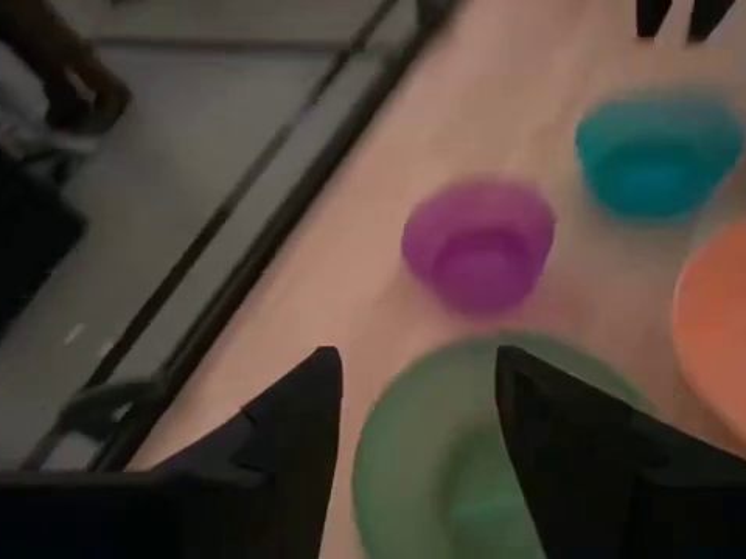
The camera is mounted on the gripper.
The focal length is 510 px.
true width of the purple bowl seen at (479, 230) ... 11.6 centimeters
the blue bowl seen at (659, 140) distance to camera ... 43.6 centimeters
